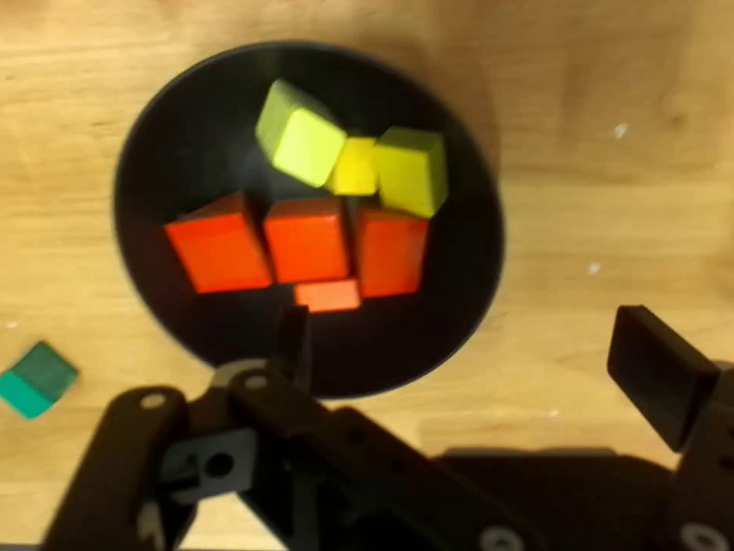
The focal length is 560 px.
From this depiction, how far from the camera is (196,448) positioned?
0.355 feet

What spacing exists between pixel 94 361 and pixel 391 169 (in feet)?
0.79

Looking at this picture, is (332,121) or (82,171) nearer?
(332,121)

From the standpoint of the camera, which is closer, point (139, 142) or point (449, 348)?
point (139, 142)

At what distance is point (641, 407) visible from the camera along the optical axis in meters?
0.14

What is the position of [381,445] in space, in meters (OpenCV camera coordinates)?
(0.002, 0.027, 0.088)

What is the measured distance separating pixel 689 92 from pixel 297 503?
0.27 m

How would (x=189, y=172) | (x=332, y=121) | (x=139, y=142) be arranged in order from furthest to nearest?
(x=189, y=172) → (x=332, y=121) → (x=139, y=142)

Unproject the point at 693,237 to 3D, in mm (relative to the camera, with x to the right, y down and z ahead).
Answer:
(175, -20, 302)

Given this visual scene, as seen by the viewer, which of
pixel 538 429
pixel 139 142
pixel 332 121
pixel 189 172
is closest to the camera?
pixel 139 142

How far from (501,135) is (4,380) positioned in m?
0.32

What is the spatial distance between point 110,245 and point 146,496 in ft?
0.89

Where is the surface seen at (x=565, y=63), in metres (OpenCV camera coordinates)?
(0.093, -0.100, 0.265)

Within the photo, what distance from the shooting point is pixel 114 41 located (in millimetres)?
272

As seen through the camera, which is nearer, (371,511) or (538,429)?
(371,511)

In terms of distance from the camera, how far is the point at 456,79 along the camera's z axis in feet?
0.89

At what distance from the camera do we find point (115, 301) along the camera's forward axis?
34.2 cm

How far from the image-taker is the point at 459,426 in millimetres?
374

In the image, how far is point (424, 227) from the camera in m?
0.28

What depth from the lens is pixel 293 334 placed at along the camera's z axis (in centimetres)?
13.6

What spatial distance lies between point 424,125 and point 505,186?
62mm

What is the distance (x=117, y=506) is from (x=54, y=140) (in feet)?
0.90

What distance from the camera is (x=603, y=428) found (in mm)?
367
